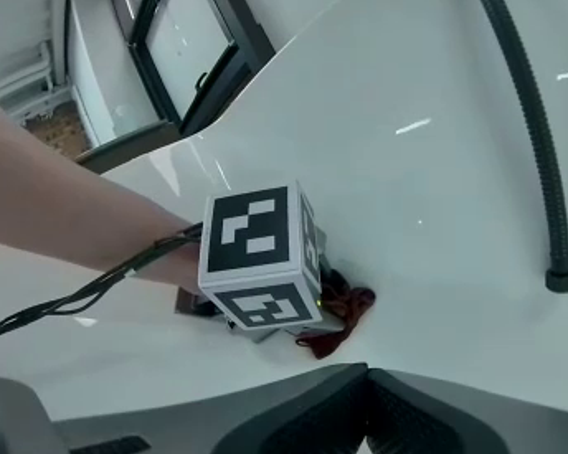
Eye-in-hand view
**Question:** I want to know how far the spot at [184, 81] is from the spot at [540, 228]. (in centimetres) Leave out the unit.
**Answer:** 162.2

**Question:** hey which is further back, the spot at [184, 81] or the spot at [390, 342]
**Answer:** spot at [184, 81]

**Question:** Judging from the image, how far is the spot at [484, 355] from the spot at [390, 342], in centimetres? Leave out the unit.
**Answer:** 10.9

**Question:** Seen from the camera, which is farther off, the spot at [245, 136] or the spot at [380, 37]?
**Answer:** spot at [245, 136]

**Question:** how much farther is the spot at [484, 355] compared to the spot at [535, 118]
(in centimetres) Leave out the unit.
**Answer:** 8.0

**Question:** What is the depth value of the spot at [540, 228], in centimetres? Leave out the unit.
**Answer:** 11.2

